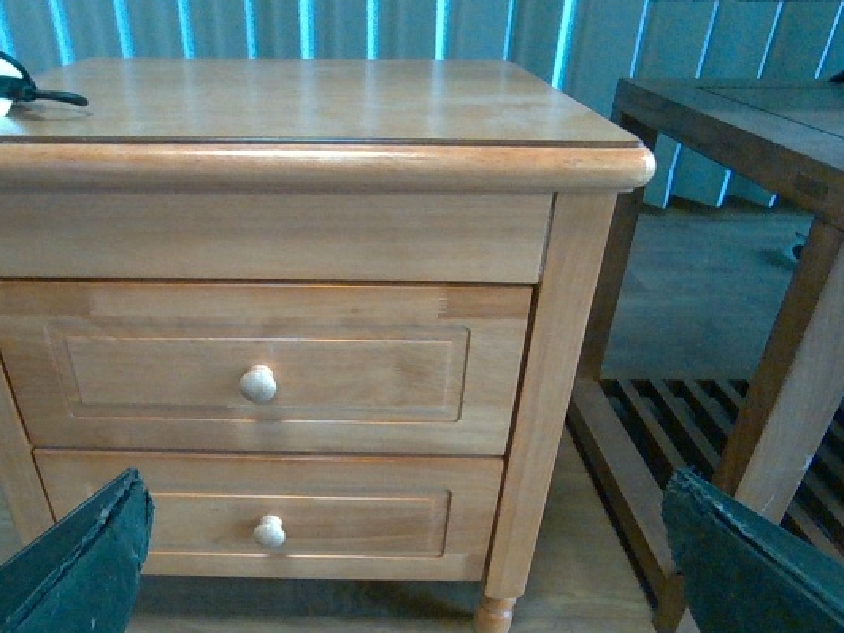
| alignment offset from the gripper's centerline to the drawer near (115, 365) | Left: 0.170 metres, down: 0.170 metres |
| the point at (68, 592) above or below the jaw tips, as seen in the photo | Below |
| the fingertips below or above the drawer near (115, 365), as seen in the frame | Below |
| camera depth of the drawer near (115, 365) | 0.449 metres |
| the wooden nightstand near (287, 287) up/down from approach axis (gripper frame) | Down: 0.109 metres |
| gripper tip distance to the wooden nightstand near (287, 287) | 0.326 metres |
